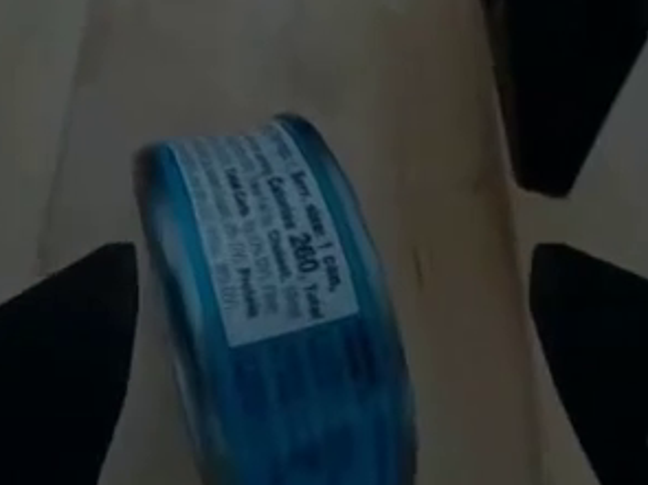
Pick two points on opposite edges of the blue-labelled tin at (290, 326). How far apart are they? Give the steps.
Physical span ~ 3.4 cm
Endpoints: (176, 352), (388, 305)
Span in pixels = sqrt((388 - 176)**2 + (352 - 305)**2) = 217 px
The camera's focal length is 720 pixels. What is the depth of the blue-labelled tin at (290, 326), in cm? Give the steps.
Depth = focal length * physical span / span in pixels = 720 * 3.4 / 217 = 11.3 cm
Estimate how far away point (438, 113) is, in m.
0.233
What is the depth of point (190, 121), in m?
0.219
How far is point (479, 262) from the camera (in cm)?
20.9
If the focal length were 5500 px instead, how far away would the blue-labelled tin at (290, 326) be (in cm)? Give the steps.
Depth = focal length * physical span / span in pixels = 5500 * 3.4 / 217 = 86.2 cm
